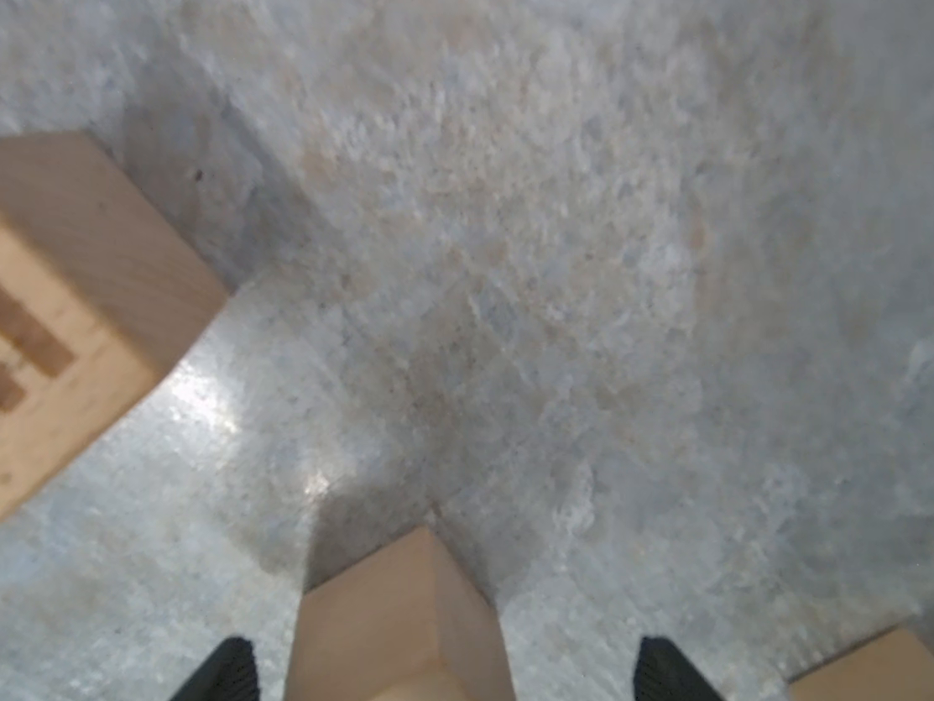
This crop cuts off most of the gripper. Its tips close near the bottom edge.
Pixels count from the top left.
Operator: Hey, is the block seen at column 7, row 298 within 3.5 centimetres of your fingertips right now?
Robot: no
